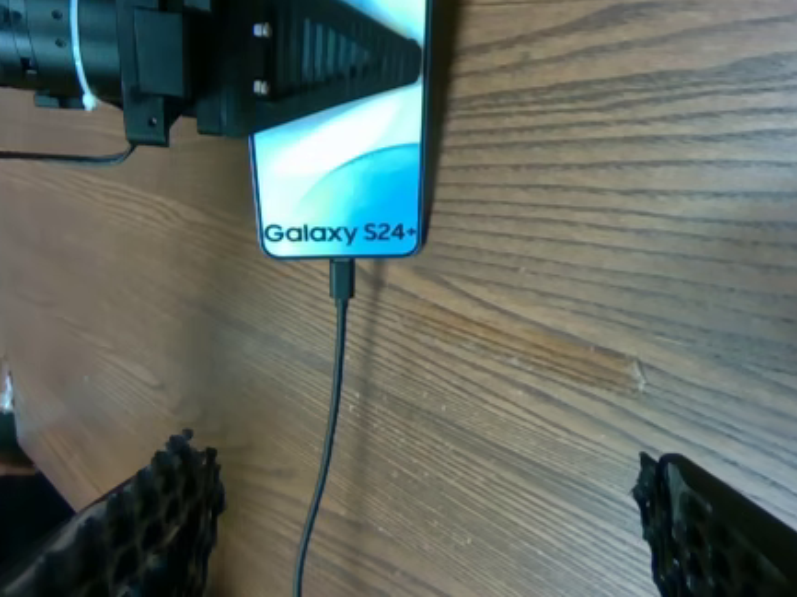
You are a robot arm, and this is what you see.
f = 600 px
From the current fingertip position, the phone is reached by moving 0.05 m left, 0.00 m up and 0.19 m forward.
